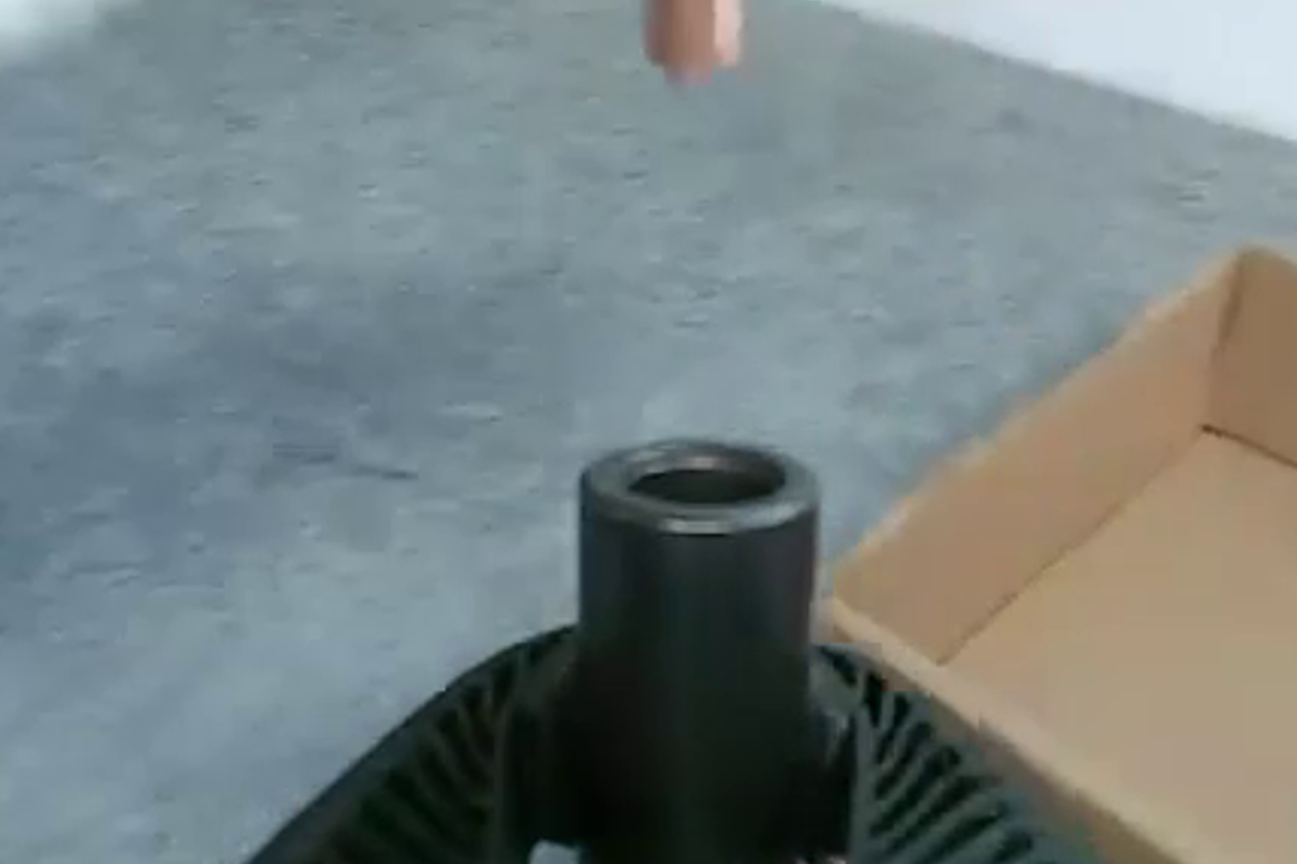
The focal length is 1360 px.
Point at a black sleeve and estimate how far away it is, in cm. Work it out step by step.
Location: (695, 629)
Edge pixels: (568, 686), (810, 686)
Span in the image = 810 - 568 = 242 px
Physical span ≈ 2.1 cm
Distance = focal length · physical span / span in the image = 1360 · 2.1 / 242 = 11.8 cm
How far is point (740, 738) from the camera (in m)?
0.11
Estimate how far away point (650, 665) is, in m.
0.11
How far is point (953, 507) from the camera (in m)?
0.26
